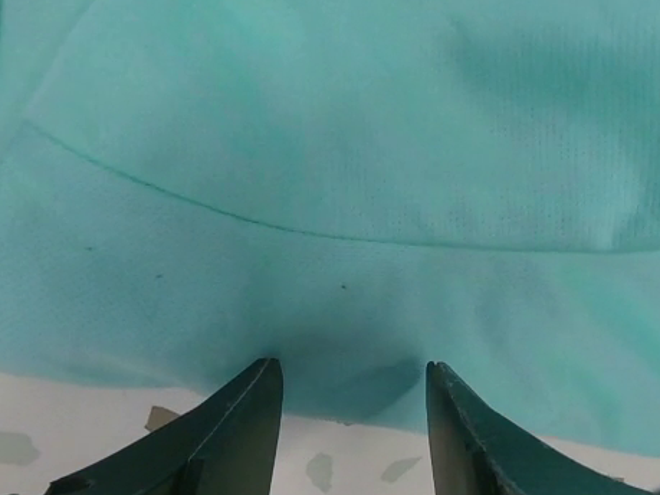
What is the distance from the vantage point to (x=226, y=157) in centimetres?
16.0

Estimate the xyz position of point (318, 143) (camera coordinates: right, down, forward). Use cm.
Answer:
(-0.3, -2.9, 15.9)

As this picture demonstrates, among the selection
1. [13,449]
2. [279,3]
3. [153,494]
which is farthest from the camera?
[13,449]

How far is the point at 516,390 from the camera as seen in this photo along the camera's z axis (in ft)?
0.585

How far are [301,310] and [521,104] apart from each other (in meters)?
0.087

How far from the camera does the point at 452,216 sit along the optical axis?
0.536 feet

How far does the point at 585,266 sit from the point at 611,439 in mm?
69

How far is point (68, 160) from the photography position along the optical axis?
0.159 metres

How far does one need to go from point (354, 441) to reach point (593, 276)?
0.095 meters

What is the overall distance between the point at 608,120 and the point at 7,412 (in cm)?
19.4

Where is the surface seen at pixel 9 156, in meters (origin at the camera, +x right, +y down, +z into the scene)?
(-0.085, -0.024, 0.159)

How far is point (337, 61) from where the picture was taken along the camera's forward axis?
155 mm

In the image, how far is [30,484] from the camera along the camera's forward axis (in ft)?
0.580

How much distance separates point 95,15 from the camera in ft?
0.496

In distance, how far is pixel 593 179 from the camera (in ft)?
0.524

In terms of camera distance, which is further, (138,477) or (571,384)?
(571,384)

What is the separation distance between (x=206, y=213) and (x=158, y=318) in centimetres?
3.4

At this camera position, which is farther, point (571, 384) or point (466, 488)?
point (571, 384)

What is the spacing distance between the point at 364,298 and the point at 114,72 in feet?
0.301

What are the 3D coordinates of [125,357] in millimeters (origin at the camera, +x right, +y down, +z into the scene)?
(-59, 32, 168)

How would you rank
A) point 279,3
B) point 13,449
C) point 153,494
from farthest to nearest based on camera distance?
point 13,449
point 279,3
point 153,494

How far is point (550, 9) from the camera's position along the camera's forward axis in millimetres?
147

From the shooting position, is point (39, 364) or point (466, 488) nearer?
point (466, 488)
